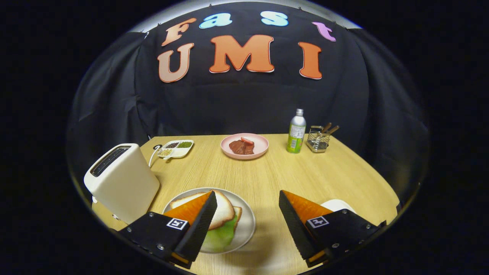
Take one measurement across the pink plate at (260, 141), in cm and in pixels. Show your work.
Real span: about 21.1 cm
Opposite edges: (221, 146), (268, 146)
Apparent span = 268 - 221 = 47 px
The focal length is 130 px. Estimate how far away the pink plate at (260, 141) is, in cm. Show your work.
Distance from the camera = focal length * real span / apparent span = 130 * 21.1 / 47 = 58.4 cm
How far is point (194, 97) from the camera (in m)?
0.715
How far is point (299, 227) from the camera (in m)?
0.070
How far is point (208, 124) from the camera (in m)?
0.813
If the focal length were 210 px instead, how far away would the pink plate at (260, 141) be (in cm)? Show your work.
Distance from the camera = focal length * real span / apparent span = 210 * 21.1 / 47 = 94.3 cm
